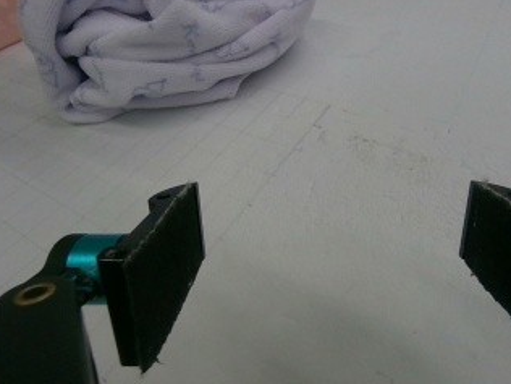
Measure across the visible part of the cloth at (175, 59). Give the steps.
True size ≈ 16.1 cm
Endpoints: (36, 59), (277, 59)
Size in pixels = 277 − 36 = 241 px
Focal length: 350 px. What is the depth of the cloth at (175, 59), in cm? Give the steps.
Distance from the camera = focal length × true size ÷ size in pixels = 350 × 16.1 ÷ 241 = 23.4 cm
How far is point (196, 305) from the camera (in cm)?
15.7
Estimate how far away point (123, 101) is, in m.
0.239
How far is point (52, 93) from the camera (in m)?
0.246
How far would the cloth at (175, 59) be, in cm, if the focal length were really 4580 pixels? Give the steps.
Distance from the camera = focal length × true size ÷ size in pixels = 4580 × 16.1 ÷ 241 = 306.0 cm
